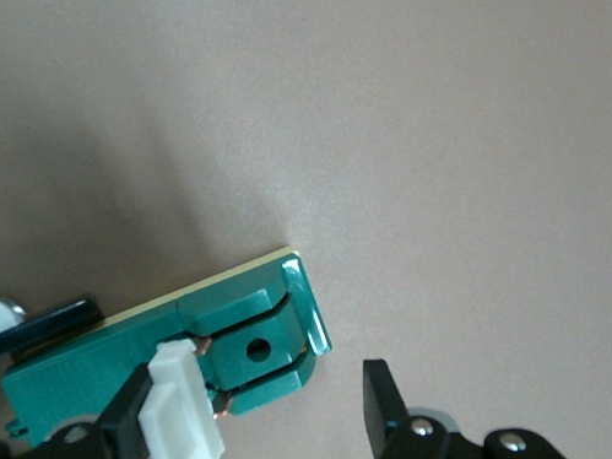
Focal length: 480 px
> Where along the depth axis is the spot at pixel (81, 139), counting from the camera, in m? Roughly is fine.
0.19 m, roughly.
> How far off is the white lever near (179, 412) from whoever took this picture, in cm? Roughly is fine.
It's roughly 14 cm from the lens.
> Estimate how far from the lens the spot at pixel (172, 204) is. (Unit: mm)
Maybe 203 mm.
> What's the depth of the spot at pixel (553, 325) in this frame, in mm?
Around 252 mm.
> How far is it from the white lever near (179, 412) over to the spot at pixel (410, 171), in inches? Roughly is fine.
It comes to 6 in.
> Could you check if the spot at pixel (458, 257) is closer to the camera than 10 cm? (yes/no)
no
